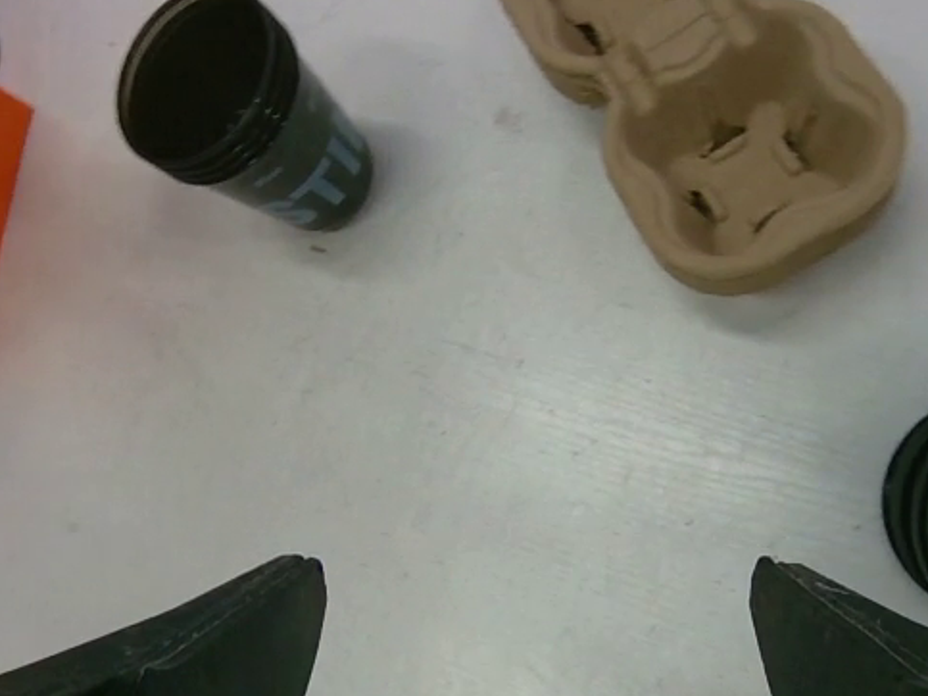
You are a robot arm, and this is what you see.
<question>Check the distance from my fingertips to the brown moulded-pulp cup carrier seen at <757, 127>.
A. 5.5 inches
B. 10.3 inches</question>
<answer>B.</answer>
